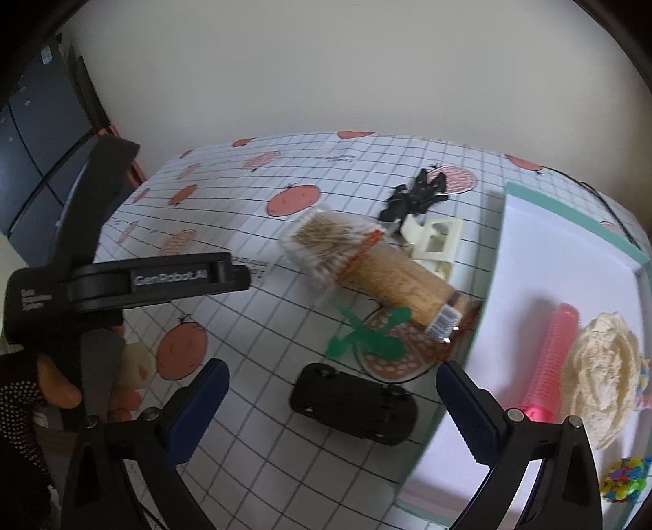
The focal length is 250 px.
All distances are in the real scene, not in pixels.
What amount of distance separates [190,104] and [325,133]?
514 millimetres

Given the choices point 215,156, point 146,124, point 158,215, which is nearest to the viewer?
point 158,215

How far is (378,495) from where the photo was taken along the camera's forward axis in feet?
0.367

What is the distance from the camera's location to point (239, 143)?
0.504 m

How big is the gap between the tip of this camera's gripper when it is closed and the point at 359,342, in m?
0.041

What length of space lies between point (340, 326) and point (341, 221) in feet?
0.278

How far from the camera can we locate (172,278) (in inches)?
3.69

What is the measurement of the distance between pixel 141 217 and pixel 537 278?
26.61 inches

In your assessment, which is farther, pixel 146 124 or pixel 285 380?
pixel 146 124

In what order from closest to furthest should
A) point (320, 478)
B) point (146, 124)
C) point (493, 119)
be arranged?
1. point (320, 478)
2. point (493, 119)
3. point (146, 124)

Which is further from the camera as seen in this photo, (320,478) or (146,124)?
(146,124)

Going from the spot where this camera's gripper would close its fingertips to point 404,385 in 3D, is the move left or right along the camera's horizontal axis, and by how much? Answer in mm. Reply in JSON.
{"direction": "right", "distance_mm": 47}

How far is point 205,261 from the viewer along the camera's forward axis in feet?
0.339

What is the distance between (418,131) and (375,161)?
0.154 m

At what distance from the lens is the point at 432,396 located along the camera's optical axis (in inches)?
5.57

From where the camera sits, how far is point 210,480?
13.1 centimetres

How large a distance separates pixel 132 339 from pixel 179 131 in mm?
805

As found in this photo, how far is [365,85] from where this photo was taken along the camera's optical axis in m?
0.337

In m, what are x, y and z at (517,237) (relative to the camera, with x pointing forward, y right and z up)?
(0.189, 0.180, 0.048)

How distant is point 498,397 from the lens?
0.126 metres

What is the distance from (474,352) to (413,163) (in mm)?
255

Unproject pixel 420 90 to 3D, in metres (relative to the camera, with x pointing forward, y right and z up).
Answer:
(0.301, 0.149, 0.327)

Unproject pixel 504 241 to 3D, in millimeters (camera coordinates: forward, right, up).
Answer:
(191, 162, 42)

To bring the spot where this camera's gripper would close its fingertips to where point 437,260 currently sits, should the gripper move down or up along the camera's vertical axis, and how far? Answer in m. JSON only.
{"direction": "up", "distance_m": 0.055}

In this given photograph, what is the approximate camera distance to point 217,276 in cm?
10.9

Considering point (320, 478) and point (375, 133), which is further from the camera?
point (375, 133)

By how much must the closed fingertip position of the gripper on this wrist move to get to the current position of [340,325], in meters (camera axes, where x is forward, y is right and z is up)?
(0.057, 0.006, 0.008)
